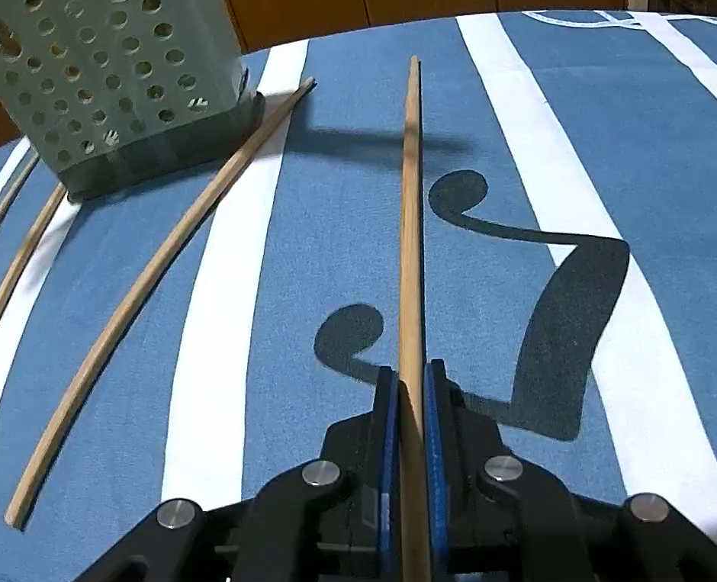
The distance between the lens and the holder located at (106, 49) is 7 inches.
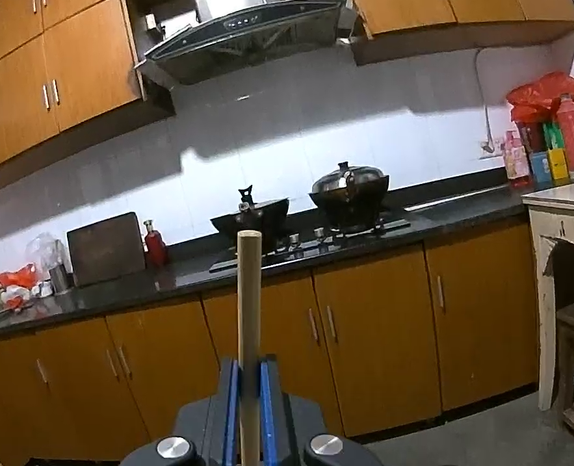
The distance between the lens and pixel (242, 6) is 58 inches.
